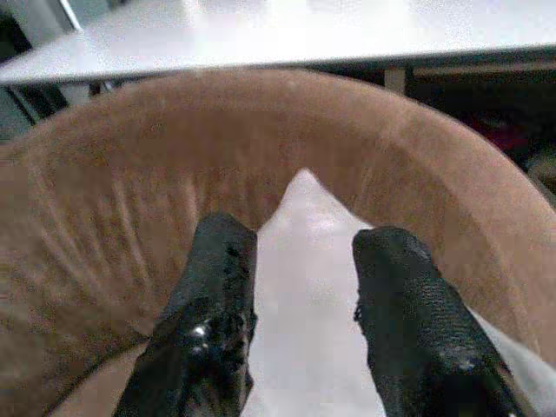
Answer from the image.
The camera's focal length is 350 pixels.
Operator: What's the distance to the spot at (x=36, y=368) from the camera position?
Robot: 48.8 centimeters
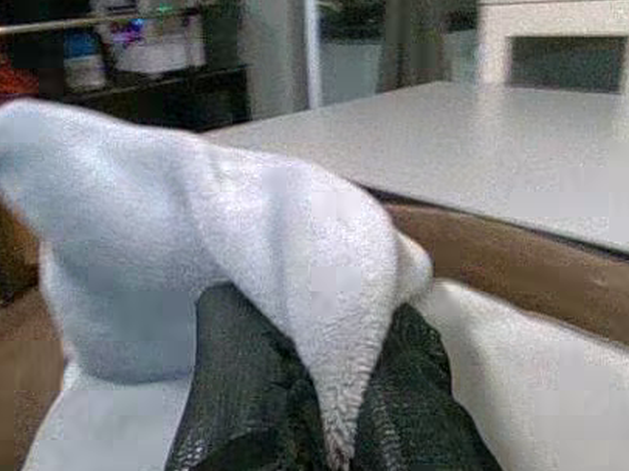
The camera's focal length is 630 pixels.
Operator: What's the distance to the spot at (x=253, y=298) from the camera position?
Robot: 8.0 centimeters
